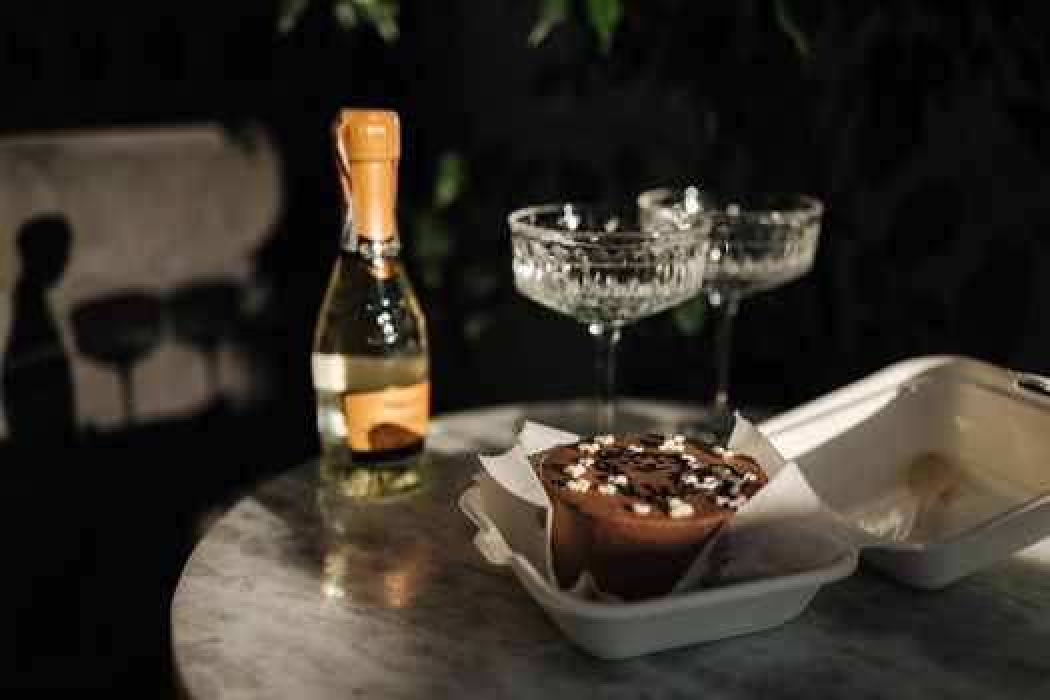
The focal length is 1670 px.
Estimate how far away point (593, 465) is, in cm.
75.6
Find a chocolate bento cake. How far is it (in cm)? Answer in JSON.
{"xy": [641, 507], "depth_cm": 71.1}
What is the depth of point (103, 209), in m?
1.252
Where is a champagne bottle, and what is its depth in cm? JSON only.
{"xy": [371, 325], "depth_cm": 87.4}
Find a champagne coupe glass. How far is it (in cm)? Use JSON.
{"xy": [741, 259], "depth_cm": 94.1}
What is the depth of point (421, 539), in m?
0.830
